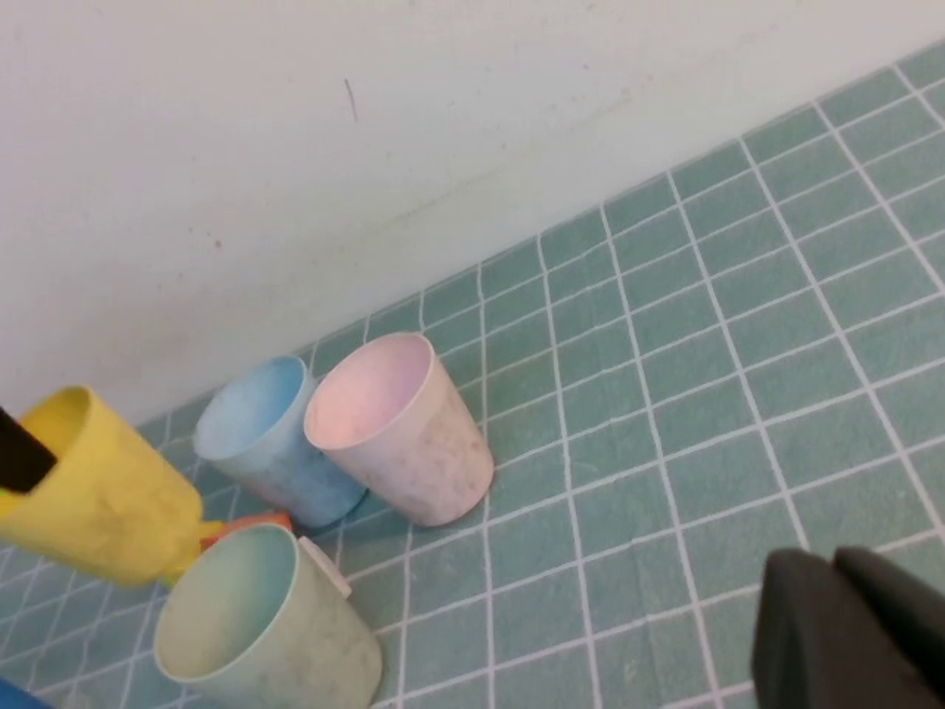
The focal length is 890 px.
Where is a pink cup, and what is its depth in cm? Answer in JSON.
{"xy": [400, 429], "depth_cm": 40.8}
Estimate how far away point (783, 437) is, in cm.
38.6
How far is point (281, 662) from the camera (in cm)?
36.8
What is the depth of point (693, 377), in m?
0.437
